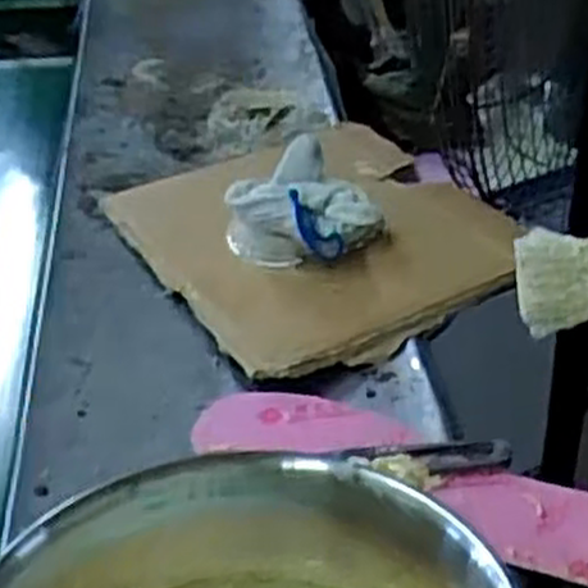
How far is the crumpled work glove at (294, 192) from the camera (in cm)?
68.1
